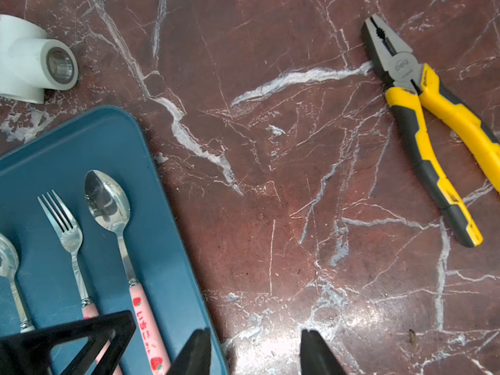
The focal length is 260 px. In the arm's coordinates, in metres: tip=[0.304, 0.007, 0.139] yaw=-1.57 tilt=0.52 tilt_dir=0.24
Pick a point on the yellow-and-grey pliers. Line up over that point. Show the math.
Yellow-and-grey pliers: at (418, 132)
Going straight down, the gripper lands at: (275, 267)
Gap right in the image ≈ 0.106 m
Gap up in the image ≈ 0.099 m
Image right, in the arm's axes = (cos(yaw), sin(yaw)) = (cos(-1.57), sin(-1.57)) = (0.001, -1.000)
Image up, in the arm's axes = (-sin(yaw), cos(yaw)) = (1.000, 0.001)
Move = gap right × image right + gap up × image up = 0.106 × (0.001, -1.000) + 0.099 × (1.000, 0.001) = (0.099, -0.106) m
Target = tip + move = (0.304, 0.007) + (0.099, -0.106) = (0.403, -0.099) m
Distance to move = √(0.099² + (-0.106)²) = 0.145 m
Already lined up (within 0.02 m)? 0.145 ≥ 0.02, so no
